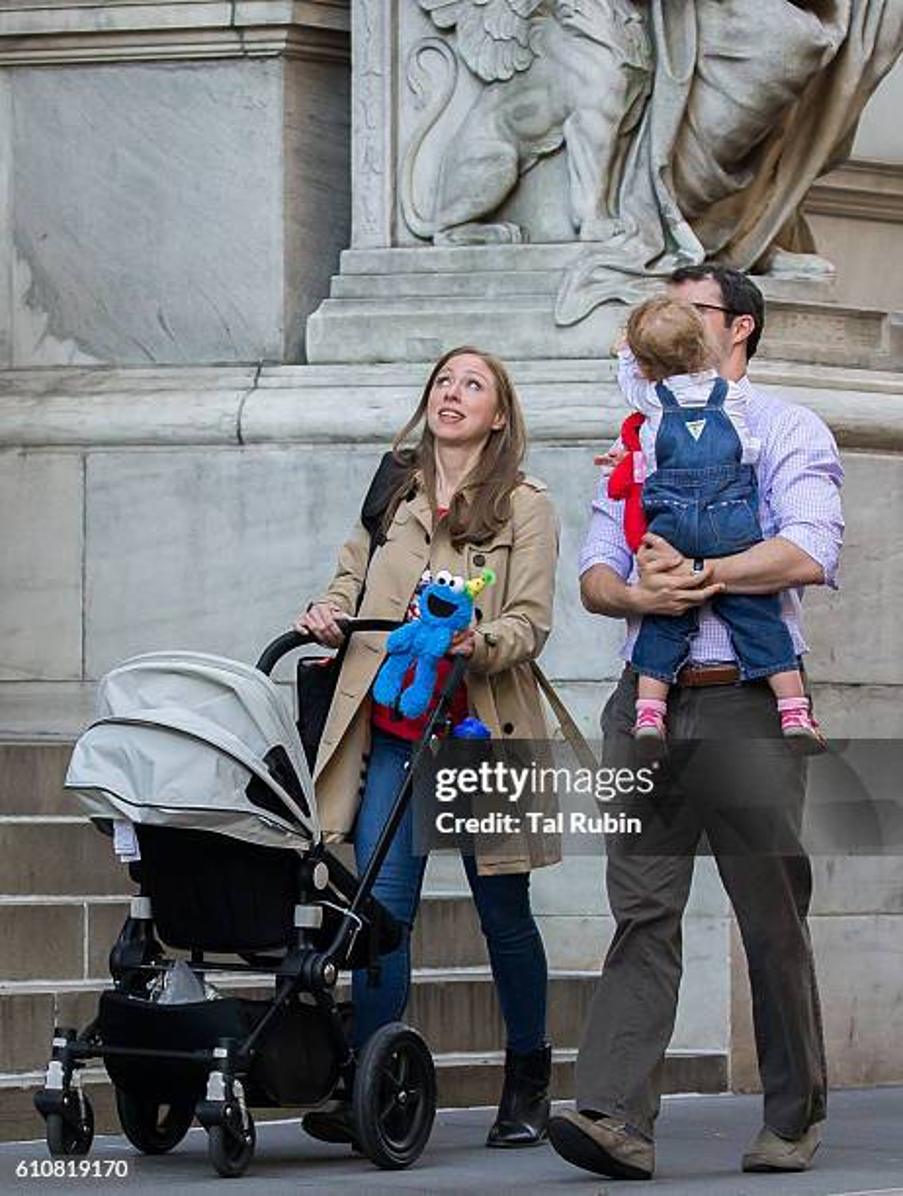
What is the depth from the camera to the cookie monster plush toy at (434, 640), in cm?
1260.0
